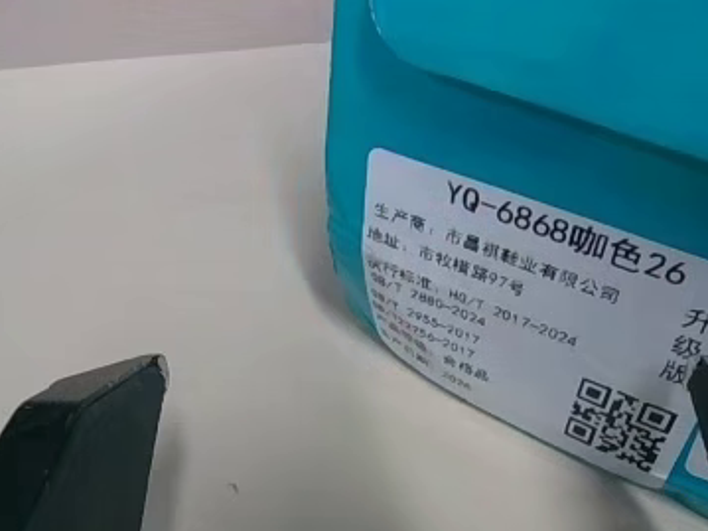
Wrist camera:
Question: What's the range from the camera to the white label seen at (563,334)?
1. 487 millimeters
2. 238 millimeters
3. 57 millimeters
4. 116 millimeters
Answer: 4

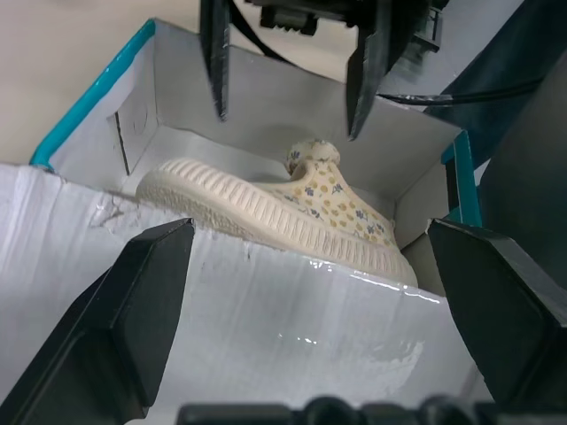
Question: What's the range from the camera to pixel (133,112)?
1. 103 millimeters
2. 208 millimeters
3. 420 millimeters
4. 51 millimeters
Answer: 2

